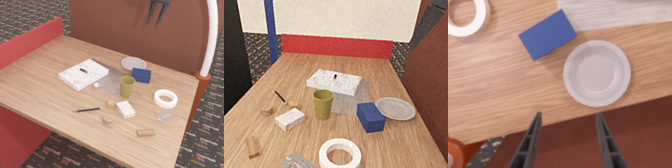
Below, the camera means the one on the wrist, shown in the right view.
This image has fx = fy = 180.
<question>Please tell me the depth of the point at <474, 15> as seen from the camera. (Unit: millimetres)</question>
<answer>The point at <474, 15> sits about 406 millimetres away.</answer>
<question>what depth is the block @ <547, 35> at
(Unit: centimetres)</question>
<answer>It's roughly 36.1 centimetres from the lens.</answer>
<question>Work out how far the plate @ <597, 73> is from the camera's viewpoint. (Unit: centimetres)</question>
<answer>The camera is 41.9 centimetres from the plate @ <597, 73>.</answer>
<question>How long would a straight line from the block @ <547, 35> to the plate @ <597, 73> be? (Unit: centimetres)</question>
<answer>It comes to 14.5 centimetres.</answer>
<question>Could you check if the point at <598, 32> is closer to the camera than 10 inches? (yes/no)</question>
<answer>no</answer>
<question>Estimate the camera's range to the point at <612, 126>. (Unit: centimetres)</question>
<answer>About 62.7 centimetres.</answer>
